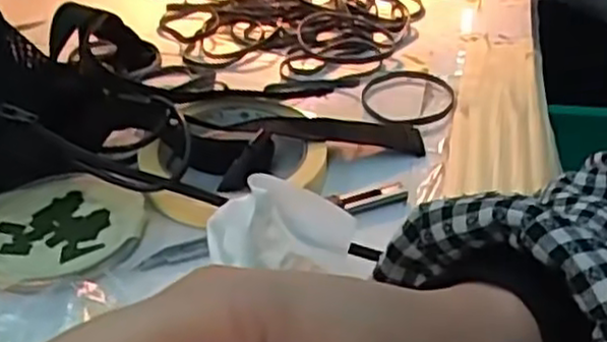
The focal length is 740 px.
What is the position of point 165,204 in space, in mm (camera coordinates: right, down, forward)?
(-69, 17, 394)

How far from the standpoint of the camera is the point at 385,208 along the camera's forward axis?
1.282 feet

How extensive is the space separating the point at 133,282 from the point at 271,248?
66 mm

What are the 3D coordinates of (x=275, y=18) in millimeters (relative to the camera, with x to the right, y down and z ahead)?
(-19, -112, 563)

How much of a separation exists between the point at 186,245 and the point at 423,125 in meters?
0.17

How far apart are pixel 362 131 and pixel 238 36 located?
170 millimetres

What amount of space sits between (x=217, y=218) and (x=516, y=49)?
11.82 inches

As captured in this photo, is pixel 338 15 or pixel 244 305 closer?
pixel 244 305

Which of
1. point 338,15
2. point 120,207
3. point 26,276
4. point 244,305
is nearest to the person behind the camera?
point 244,305

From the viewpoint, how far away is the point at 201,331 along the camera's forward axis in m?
0.14

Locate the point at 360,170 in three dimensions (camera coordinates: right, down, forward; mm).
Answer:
(34, 0, 431)

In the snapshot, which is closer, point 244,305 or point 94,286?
point 244,305

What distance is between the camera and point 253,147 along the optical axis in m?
0.39

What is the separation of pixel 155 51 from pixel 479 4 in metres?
0.26

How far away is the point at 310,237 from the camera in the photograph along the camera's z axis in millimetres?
338

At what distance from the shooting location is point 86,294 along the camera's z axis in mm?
344

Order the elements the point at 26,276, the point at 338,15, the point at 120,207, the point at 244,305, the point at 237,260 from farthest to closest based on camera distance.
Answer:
the point at 338,15
the point at 120,207
the point at 26,276
the point at 237,260
the point at 244,305

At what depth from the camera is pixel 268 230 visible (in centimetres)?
34.3

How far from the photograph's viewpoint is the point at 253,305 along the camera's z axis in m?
0.15

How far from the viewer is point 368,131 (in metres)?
0.44

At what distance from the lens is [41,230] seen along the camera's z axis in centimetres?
39.4

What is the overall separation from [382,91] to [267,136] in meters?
0.12
